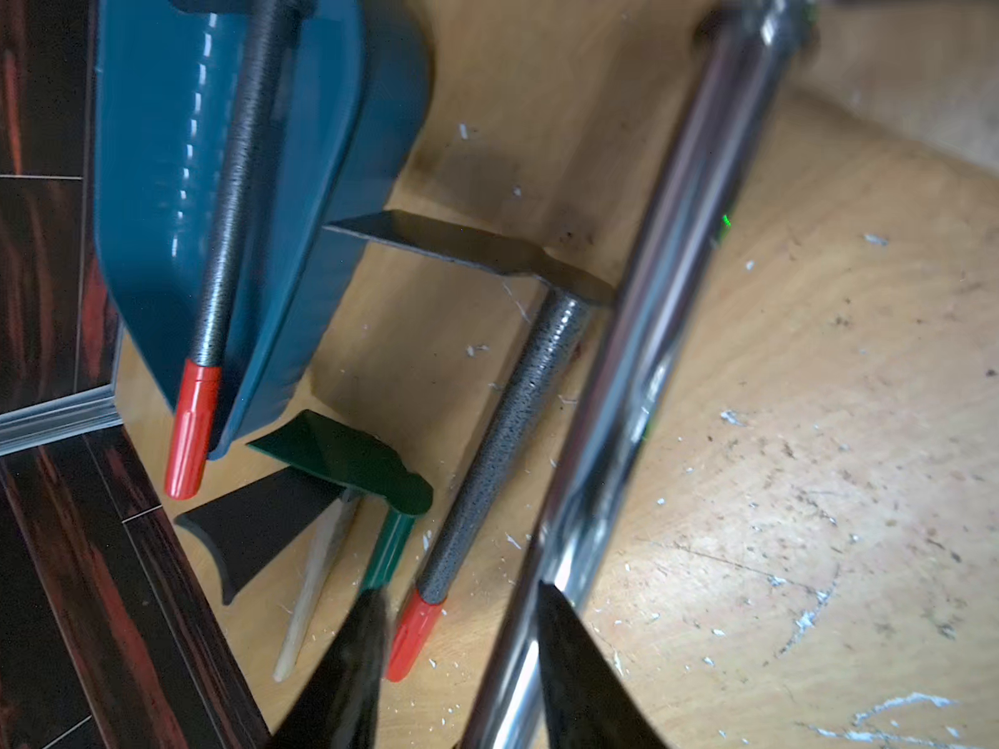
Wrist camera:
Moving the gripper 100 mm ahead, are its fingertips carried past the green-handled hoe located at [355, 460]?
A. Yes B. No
B.
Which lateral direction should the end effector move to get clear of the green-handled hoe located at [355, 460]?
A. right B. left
A.
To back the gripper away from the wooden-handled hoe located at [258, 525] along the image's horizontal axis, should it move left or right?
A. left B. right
B.
